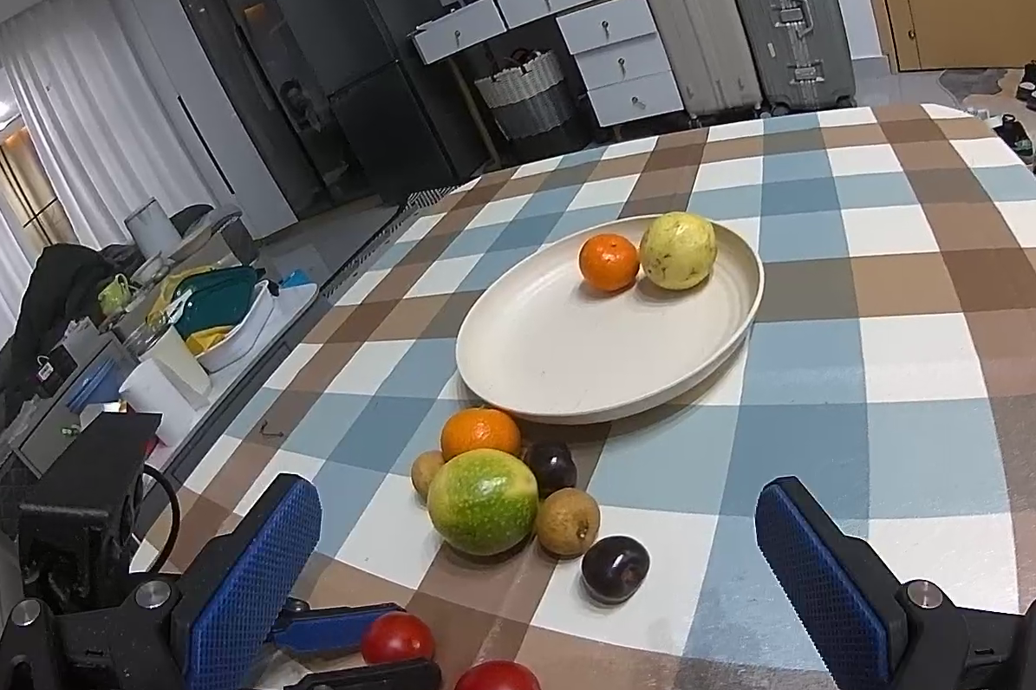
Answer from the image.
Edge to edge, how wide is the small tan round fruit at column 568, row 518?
Looks like 1.1 inches.
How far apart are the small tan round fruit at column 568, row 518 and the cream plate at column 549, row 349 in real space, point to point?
Looks like 6.2 inches.
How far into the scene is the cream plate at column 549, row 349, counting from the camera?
Close to 14.3 inches.
